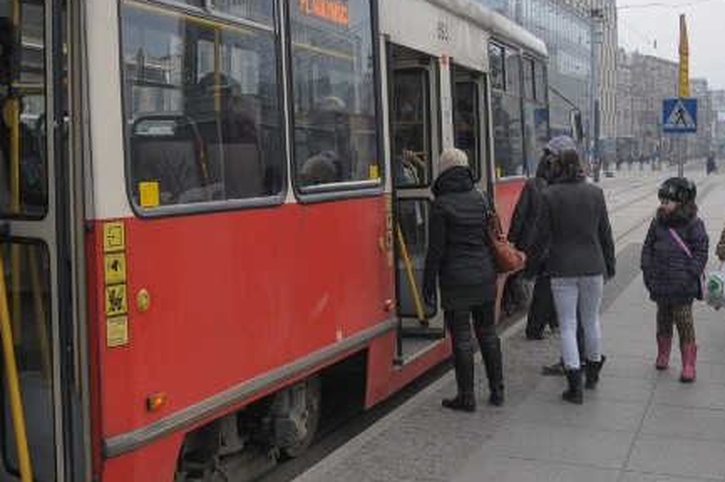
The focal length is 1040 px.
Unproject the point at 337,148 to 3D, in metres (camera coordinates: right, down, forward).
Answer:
(-0.14, -0.52, 5.83)

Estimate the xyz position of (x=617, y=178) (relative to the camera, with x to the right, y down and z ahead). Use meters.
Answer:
(15.05, -3.79, 62.86)

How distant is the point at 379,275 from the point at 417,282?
207cm

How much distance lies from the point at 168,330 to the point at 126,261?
1.26 feet

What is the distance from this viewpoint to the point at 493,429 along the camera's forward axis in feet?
21.8

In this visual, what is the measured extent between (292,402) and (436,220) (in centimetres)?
201

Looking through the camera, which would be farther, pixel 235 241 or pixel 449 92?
pixel 449 92

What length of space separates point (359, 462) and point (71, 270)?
260 cm

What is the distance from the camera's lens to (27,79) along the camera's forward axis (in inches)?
152

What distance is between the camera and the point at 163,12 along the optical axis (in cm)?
405

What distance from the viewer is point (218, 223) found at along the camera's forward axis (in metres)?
4.41

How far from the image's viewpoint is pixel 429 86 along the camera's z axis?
8.01 meters

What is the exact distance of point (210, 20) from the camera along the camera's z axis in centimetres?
441

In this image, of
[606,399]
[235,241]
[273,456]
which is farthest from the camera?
[606,399]

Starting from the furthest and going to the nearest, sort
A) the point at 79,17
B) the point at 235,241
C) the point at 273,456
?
the point at 273,456 → the point at 235,241 → the point at 79,17

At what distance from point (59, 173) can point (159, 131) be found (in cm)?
54

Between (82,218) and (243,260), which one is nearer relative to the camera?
(82,218)

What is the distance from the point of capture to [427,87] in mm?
8037

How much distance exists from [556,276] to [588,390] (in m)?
0.91

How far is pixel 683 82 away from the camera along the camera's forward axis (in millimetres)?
24017

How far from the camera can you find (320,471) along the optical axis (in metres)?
5.61

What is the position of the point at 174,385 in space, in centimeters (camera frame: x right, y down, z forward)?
(-74, 57, 410)

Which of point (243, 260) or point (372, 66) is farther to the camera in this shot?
point (372, 66)
